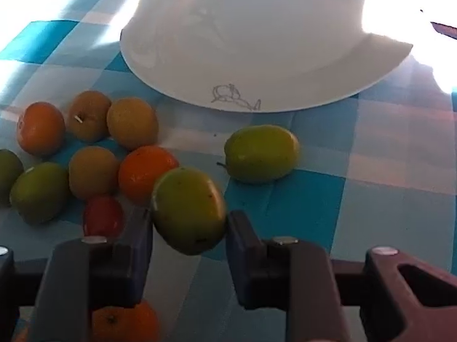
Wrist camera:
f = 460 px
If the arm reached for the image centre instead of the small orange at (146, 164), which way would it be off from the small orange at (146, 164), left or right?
right
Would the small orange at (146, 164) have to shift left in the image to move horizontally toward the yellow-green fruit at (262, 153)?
no
